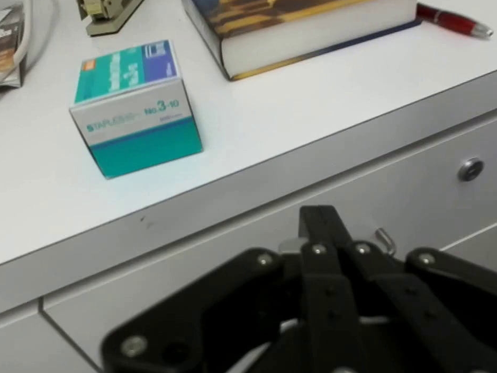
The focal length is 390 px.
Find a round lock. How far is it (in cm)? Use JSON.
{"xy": [471, 170], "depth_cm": 35.9}
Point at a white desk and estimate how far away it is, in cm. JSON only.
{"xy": [274, 113], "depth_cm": 29.7}
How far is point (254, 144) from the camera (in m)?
0.274
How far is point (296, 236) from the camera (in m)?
0.316
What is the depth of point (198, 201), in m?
0.260
